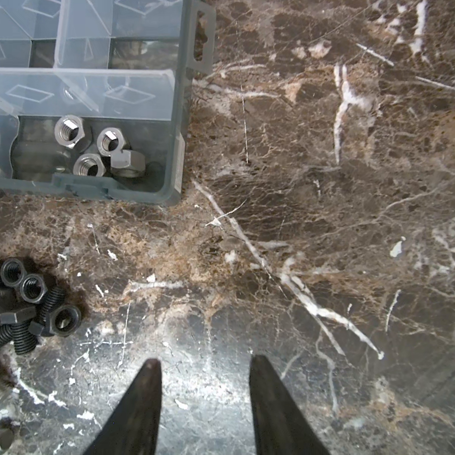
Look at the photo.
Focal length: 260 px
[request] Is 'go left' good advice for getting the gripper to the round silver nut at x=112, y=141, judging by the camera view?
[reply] yes
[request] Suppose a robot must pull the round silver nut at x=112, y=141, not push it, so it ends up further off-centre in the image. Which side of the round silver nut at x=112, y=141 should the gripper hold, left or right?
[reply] left
